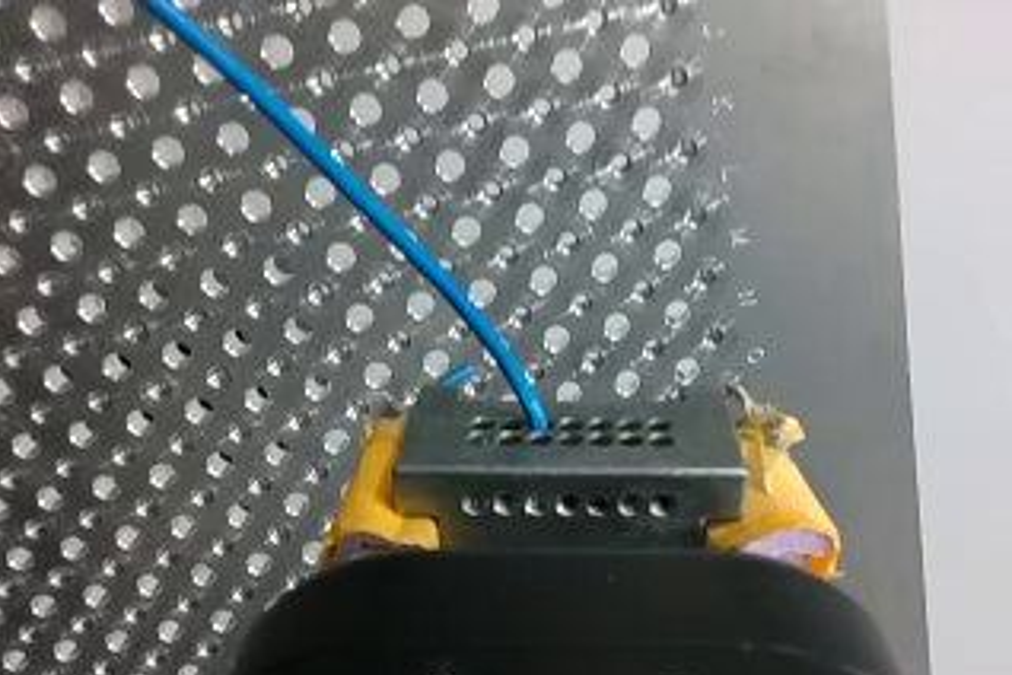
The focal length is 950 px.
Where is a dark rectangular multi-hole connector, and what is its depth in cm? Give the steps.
Location: (628, 476)
Edges: (399, 467), (743, 471)
Size in the image = √((743 − 399)² + (471 − 467)²) = 344 px
Real size ≈ 4.2 cm
Depth = focal length × real size / size in the image = 950 × 4.2 / 344 = 11.6 cm
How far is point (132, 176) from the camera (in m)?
0.287
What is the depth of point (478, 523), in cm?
12.0
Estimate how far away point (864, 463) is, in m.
0.332
